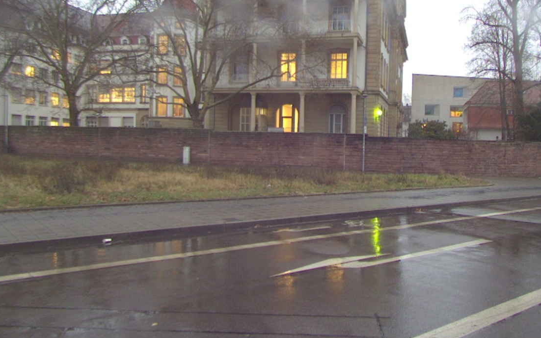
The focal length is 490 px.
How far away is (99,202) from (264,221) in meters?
3.88

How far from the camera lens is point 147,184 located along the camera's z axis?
13.8 m

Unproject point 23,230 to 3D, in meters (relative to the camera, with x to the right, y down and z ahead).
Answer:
(-4.09, 0.98, 8.38)

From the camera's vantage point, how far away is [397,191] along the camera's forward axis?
17.1m

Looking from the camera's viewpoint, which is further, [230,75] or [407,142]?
[230,75]

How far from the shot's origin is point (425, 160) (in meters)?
30.1

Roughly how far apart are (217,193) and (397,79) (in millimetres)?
45983

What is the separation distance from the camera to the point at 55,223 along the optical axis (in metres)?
9.11

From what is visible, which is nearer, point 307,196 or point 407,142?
point 307,196

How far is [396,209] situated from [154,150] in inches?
962

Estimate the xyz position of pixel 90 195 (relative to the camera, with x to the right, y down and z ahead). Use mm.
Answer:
(-4384, 627, 12205)

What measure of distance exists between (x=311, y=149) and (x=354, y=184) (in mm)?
12945

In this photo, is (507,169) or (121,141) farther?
(121,141)

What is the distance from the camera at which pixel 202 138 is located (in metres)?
33.3

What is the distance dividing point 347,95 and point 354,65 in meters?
3.64

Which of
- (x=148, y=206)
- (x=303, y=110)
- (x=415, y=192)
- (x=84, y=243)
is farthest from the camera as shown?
(x=303, y=110)

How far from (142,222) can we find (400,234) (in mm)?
4970

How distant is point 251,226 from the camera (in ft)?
33.2

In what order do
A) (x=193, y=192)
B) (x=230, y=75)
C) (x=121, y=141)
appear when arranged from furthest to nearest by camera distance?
(x=230, y=75) > (x=121, y=141) > (x=193, y=192)

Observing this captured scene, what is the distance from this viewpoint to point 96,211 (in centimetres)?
1043

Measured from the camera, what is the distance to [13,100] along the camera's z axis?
66.0 m

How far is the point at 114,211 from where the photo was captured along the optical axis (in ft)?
34.5

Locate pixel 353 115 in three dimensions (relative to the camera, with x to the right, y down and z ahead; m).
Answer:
(6.93, -4.25, 39.85)
